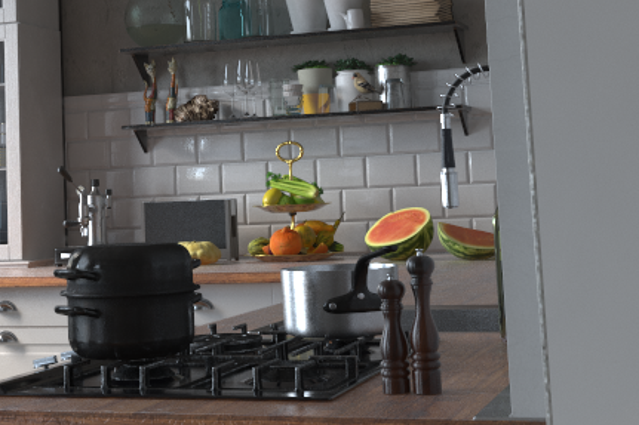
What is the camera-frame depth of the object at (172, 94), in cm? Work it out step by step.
Edges: (174, 57), (170, 123)
True size across the line of sight: about 25.7 cm
Size in the image = sqrt((174 - 170)^2 + (123 - 57)^2) = 66 px
Focal length: about 1310 px
Depth = focal length * true size / size in the image = 1310 * 25.7 / 66 = 510.1 cm
